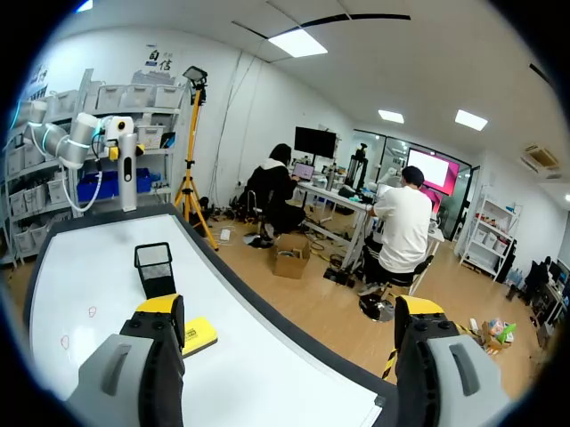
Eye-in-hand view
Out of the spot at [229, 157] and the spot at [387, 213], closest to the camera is the spot at [387, 213].
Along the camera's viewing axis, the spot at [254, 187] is one hundred eighty-six centimetres out.
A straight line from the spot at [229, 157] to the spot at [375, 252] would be two hundred forty centimetres long.
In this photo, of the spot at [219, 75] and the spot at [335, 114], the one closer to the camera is the spot at [219, 75].
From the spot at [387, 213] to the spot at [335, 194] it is seventy-six centimetres.
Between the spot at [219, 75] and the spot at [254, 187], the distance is one hundred eighty-six centimetres.
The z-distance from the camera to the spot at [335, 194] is one hundred ninety-two centimetres.
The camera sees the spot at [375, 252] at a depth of one hundred forty centimetres.
